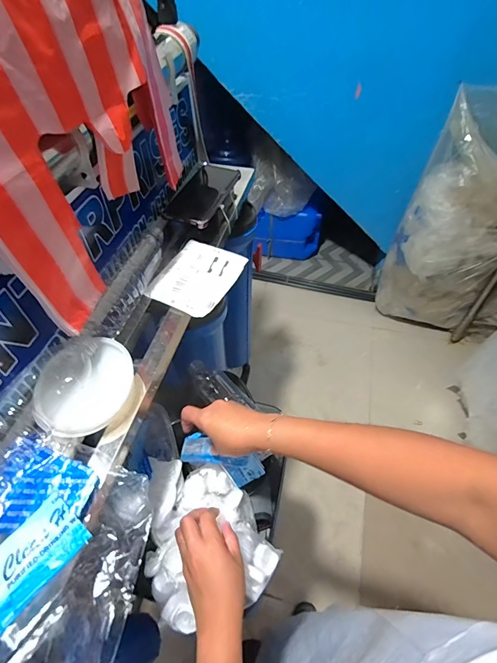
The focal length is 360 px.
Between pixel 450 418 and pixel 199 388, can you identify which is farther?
pixel 450 418

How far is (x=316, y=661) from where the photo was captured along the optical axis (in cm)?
51.8

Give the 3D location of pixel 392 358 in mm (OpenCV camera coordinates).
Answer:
(682, 126, 1689)

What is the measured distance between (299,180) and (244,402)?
4.661 ft

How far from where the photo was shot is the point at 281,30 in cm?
118.2

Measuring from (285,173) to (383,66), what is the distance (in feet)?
1.98

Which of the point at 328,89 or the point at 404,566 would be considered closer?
the point at 404,566

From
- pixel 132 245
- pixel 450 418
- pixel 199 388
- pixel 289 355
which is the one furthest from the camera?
pixel 289 355

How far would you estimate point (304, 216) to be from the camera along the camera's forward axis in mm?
1857

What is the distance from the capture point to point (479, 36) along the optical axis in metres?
1.08

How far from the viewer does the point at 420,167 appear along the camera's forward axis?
4.453ft

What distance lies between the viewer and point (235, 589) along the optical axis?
415 millimetres

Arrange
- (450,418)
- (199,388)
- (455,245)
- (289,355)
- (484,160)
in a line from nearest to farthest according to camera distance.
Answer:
(199,388)
(484,160)
(455,245)
(450,418)
(289,355)

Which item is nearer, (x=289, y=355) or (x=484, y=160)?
(x=484, y=160)

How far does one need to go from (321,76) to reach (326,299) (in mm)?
952

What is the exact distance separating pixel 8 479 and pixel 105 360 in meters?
0.15

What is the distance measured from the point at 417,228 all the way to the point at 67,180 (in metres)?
1.31

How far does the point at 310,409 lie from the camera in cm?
135.1

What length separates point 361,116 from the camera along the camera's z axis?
1.33m

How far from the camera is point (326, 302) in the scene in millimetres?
1841

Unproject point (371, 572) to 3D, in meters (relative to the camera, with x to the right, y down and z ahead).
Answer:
(0.371, 0.723, 1.070)

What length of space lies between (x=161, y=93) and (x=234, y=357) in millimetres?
678

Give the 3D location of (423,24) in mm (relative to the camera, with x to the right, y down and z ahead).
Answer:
(540, -945, 1098)
